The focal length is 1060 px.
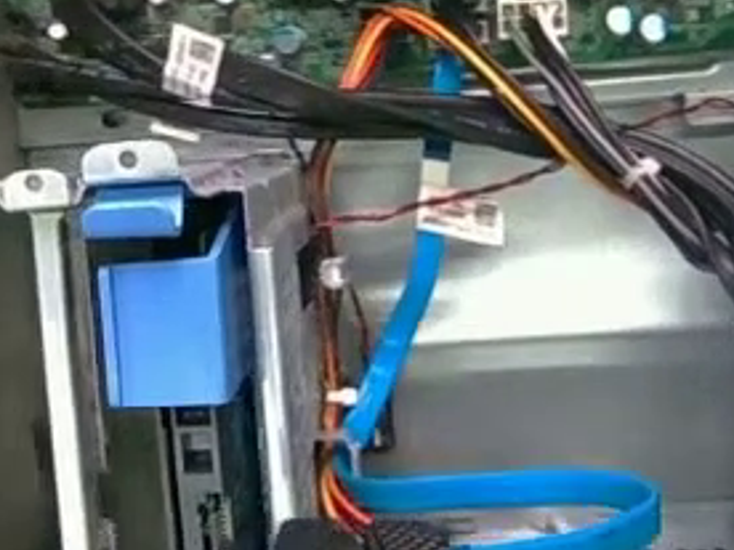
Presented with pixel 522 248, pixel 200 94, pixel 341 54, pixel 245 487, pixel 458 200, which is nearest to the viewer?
pixel 245 487

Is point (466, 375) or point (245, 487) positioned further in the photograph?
point (466, 375)

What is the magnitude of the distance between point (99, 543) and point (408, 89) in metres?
0.137

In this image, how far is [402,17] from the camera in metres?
0.281

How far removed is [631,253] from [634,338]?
27 millimetres

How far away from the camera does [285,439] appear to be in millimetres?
202

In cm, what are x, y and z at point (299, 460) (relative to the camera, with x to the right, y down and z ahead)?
(-1.4, 3.8, 22.1)

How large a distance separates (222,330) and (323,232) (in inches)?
3.32

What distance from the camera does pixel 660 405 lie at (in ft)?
1.135

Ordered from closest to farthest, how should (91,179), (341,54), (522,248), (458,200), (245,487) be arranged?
(91,179) < (245,487) < (458,200) < (341,54) < (522,248)

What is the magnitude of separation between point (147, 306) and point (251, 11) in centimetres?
15.2

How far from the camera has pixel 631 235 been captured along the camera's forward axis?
338 millimetres

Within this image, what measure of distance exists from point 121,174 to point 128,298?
2.2 centimetres

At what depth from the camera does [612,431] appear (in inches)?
13.72

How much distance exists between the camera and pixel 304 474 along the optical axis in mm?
225

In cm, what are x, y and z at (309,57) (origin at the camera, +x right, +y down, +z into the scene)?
(-1.7, -6.6, 31.6)

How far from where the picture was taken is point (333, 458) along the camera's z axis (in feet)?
0.861

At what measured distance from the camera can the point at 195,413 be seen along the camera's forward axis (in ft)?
0.639

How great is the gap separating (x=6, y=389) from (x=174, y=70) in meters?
0.120

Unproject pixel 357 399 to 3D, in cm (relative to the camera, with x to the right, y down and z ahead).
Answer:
(-0.3, 3.1, 27.6)

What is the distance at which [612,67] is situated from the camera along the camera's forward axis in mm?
314

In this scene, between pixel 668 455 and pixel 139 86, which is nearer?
pixel 139 86

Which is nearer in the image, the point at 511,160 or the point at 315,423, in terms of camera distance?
the point at 315,423
